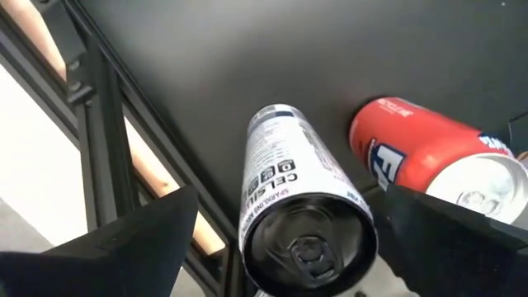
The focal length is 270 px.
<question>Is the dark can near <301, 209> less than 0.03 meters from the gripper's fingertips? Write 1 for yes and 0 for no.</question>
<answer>1</answer>
